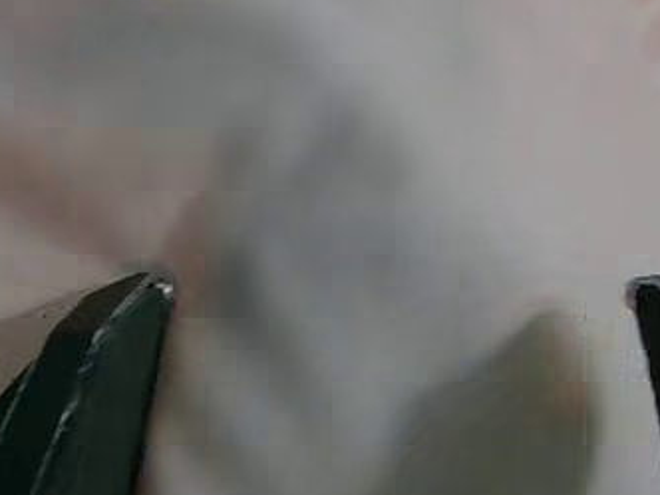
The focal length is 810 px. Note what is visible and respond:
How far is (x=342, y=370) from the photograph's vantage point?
109 millimetres

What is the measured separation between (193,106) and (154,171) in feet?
0.041

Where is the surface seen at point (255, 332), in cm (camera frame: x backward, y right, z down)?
(-10.8, -1.0, 1.1)

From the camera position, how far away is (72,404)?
8.0 centimetres

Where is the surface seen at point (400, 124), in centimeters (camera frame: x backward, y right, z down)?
(-12.8, 1.1, -2.0)

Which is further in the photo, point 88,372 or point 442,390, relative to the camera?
point 442,390

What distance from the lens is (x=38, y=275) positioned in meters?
0.116

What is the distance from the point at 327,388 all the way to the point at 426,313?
0.019 metres

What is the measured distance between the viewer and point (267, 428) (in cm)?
10.4

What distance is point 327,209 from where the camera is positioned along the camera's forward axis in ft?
0.385

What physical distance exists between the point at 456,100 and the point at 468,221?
2.6cm

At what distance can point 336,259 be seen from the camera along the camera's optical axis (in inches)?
4.51

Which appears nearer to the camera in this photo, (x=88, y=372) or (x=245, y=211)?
(x=88, y=372)

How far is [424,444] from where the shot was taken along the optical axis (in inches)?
4.31

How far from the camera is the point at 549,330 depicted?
0.124m

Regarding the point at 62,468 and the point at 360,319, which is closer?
the point at 62,468

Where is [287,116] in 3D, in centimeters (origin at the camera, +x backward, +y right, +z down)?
(-12.4, -0.7, -2.0)

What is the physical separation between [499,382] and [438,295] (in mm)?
15

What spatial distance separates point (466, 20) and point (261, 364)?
0.093 m

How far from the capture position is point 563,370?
0.400 feet

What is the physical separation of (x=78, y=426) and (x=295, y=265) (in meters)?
0.041
